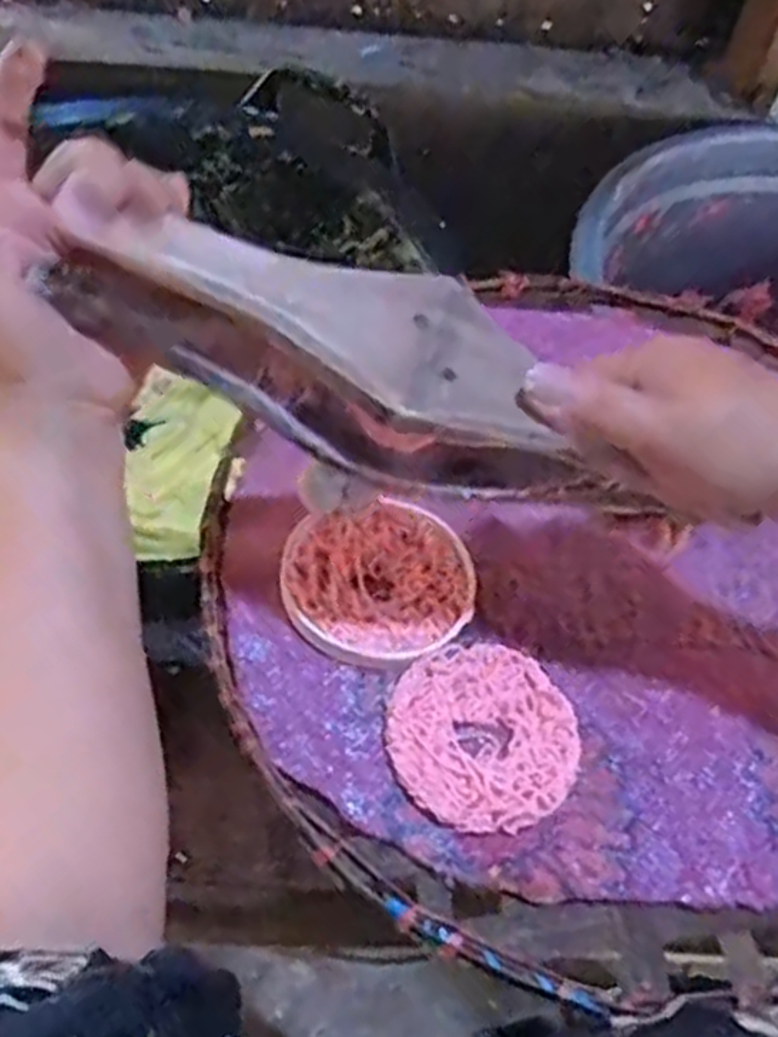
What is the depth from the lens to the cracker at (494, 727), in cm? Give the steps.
Edge pixels: (383, 736), (580, 737)
Actual size across the view: about 8.2 cm
Size in pixels = sqrt((580 - 383)^2 + (737 - 736)^2) = 197 px
Focal length: about 960 px
Depth = focal length * actual size / size in pixels = 960 * 8.2 / 197 = 40.0 cm
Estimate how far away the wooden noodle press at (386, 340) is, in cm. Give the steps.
Edge pixels: (63, 212), (655, 504)
Actual size across the view: about 23.2 cm
Size in pixels = sqrt((655 - 63)^2 + (504 - 212)^2) = 660 px
Depth = focal length * actual size / size in pixels = 960 * 23.2 / 660 = 33.7 cm
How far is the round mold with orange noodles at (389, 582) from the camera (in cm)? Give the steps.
Edge pixels: (279, 582), (476, 582)
Actual size across the view: about 8.9 cm
Size in pixels = 476 - 279 = 197 px
Depth = focal length * actual size / size in pixels = 960 * 8.9 / 197 = 43.4 cm
